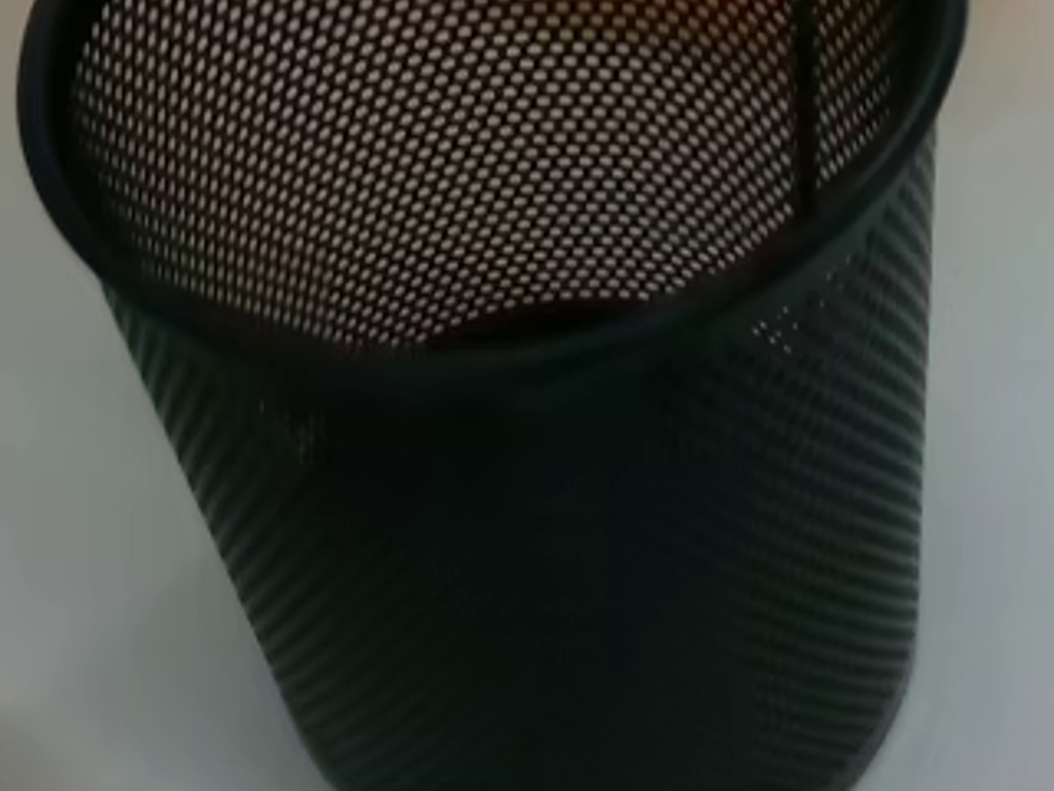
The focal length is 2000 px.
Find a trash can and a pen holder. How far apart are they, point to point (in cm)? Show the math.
Trash can: at (578, 558), depth: about 17.1 cm
Pen holder: at (531, 291), depth: about 26.3 cm
Difference in the image plane: about 2.0 cm
Depth difference = 26.3 - 17.1 = 9.2 cm
Total distance = sqrt(difference in the image plane^2 + depth difference^2) = sqrt(2.0^2 + 9.2^2) = 9.4 cm
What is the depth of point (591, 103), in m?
0.236
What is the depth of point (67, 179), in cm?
17.1
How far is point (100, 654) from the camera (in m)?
0.259
